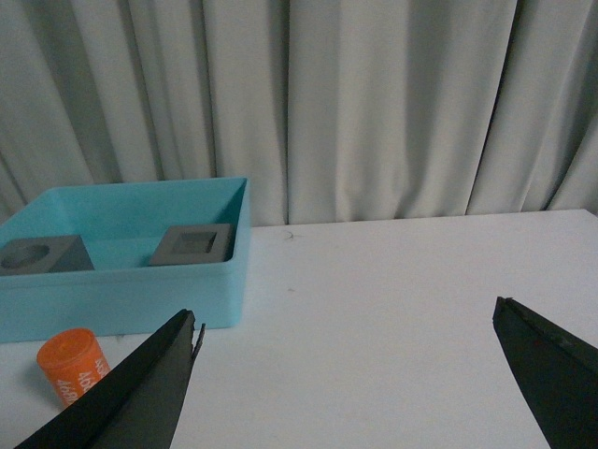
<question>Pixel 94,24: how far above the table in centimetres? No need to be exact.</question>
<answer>32</answer>
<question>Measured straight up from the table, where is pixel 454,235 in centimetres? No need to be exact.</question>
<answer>0</answer>
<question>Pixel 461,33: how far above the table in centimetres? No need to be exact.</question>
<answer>30</answer>
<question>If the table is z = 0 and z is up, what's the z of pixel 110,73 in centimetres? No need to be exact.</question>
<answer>27</answer>
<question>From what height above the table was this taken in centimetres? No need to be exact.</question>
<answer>34</answer>
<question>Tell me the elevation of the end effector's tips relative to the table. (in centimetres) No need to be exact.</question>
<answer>27</answer>
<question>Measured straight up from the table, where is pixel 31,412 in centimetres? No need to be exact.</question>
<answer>0</answer>
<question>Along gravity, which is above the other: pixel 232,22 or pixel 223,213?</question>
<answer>pixel 232,22</answer>
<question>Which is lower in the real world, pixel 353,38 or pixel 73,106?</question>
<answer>pixel 73,106</answer>
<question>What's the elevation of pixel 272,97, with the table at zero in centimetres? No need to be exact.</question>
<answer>22</answer>
